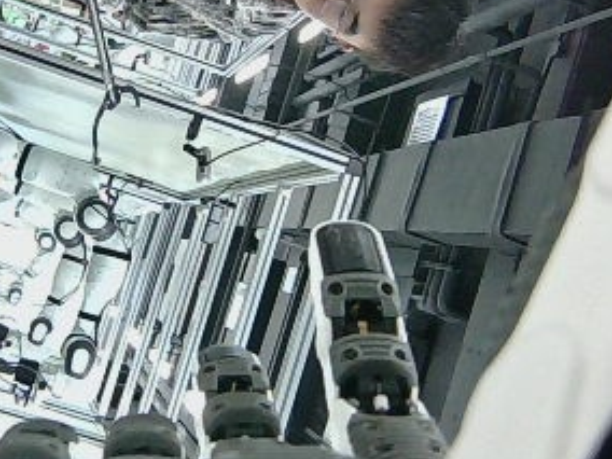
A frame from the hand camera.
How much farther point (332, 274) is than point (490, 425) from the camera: 15cm.
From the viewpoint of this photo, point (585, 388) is 8cm away.
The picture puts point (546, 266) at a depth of 9cm.
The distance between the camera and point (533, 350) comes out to 9cm.
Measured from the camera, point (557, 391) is 9cm away.
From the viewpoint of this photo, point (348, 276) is 26cm away.
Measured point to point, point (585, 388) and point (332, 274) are 15cm apart.
